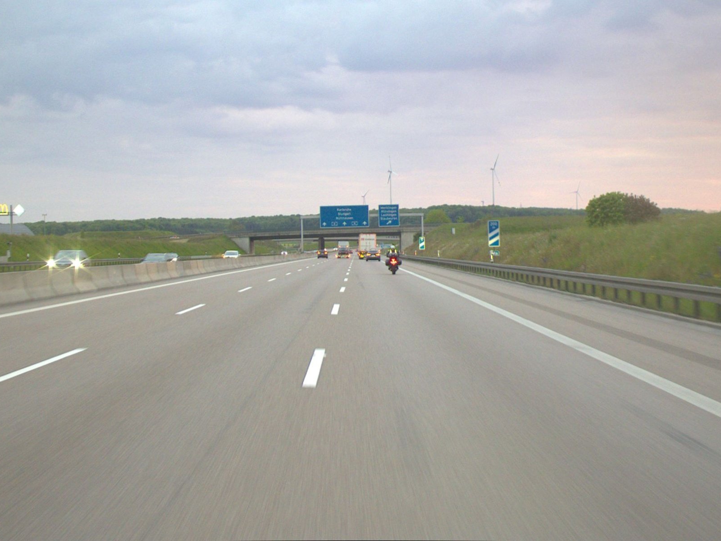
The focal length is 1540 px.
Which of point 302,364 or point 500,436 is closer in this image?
point 500,436

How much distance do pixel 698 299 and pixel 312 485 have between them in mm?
27606

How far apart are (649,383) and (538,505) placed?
310 inches

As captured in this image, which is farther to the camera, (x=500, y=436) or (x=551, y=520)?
(x=500, y=436)

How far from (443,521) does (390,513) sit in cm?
37

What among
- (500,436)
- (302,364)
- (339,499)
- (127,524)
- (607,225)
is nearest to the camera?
(127,524)

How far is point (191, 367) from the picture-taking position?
61.4 feet

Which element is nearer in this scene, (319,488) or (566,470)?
(319,488)

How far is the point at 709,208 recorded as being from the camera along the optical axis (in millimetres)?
53942

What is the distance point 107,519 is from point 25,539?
665 mm

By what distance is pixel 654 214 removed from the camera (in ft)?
216

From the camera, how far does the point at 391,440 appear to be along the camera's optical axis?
11781 mm

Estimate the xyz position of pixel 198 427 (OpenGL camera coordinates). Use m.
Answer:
(-1.32, -1.27, -12.57)

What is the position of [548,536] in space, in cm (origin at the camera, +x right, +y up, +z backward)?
(96, -136, -795)

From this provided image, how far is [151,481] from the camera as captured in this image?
31.8ft

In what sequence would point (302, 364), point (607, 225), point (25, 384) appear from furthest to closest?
point (607, 225), point (302, 364), point (25, 384)

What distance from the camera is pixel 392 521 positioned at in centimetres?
837

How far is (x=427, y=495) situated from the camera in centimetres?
932

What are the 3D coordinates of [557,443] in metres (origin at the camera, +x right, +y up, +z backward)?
(1.49, -1.30, -11.69)

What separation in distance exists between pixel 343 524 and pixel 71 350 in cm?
1331

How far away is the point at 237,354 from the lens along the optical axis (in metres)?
20.4

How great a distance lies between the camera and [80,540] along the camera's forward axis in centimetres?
781

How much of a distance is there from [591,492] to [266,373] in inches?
347
